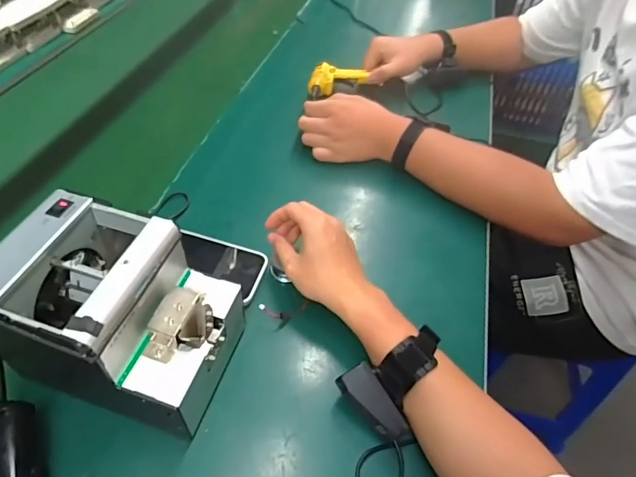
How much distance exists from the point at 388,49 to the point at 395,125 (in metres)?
0.226

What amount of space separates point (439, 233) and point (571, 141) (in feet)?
1.122

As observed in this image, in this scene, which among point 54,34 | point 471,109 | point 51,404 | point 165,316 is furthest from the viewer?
point 54,34

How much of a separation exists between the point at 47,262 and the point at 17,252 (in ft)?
0.073

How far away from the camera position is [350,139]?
64.5 cm

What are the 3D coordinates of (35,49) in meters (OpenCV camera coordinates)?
(-0.560, -0.375, 0.840)

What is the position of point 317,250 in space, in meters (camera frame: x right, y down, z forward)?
(-0.001, 0.012, 0.447)

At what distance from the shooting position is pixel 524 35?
2.770 ft

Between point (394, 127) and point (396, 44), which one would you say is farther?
point (396, 44)

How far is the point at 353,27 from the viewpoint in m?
0.976

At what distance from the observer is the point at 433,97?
80.1 centimetres

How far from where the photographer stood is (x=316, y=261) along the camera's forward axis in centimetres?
44.7

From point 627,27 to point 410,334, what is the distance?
0.532 metres

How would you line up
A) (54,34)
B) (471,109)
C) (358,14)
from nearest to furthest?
(471,109) < (54,34) < (358,14)

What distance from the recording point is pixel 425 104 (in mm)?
782

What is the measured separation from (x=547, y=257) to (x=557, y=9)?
0.451 m

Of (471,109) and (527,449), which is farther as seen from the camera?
(471,109)

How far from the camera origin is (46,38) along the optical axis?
85.9 cm

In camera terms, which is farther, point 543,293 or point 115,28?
point 115,28

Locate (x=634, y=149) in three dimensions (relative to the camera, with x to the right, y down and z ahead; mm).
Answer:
(355, -100, 502)

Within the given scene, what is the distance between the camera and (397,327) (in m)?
0.416

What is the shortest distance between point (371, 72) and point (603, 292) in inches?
20.32

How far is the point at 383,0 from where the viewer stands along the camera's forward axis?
1.144 meters
